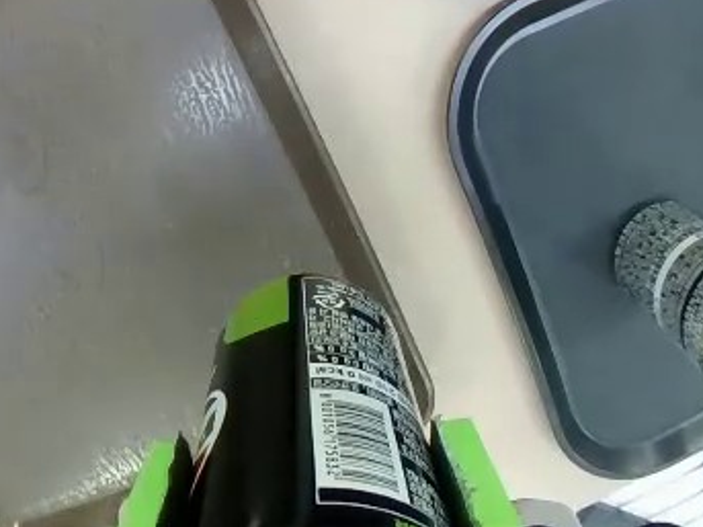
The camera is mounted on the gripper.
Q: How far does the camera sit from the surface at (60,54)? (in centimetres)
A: ~30.4 centimetres.
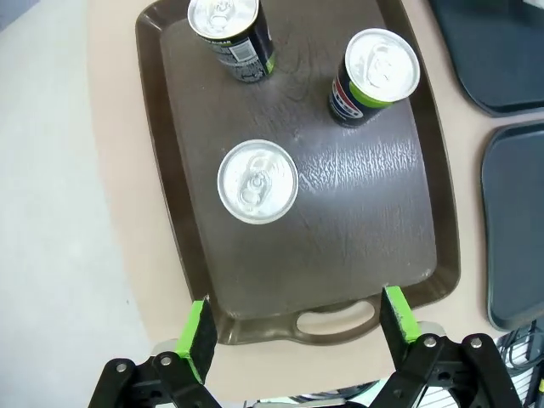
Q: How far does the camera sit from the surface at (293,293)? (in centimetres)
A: ~32.5 centimetres.
